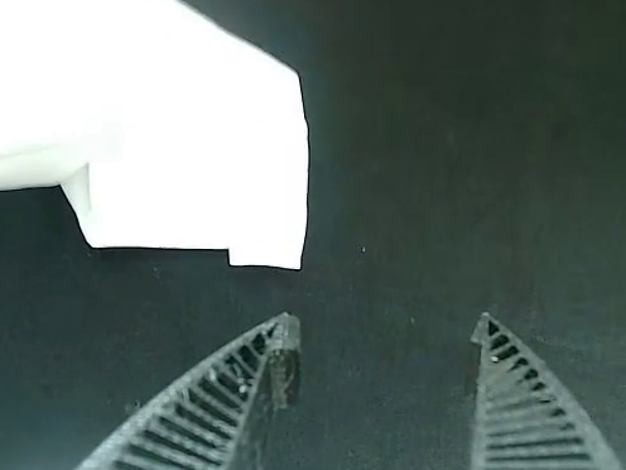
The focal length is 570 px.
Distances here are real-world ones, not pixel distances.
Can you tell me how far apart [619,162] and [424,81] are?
0.111 metres

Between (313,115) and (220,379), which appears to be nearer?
(220,379)

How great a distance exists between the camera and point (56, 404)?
25.6 cm

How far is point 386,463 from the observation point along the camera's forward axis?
25.6 cm

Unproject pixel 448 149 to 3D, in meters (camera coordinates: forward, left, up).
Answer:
(0.293, -0.070, 0.044)

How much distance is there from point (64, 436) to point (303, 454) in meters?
0.104

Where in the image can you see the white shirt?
(134, 156)

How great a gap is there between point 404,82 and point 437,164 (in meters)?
0.048

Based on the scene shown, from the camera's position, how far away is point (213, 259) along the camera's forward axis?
0.898ft

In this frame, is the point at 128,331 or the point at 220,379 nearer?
the point at 220,379

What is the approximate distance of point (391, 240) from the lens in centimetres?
28.0

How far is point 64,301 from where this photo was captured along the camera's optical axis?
0.266 meters

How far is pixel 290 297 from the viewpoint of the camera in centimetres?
27.1

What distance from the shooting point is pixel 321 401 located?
10.26 inches

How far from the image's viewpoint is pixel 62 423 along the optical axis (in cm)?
25.4

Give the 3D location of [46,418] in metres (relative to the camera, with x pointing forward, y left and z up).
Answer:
(0.254, 0.117, -0.080)

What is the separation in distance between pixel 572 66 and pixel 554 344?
15.2 centimetres
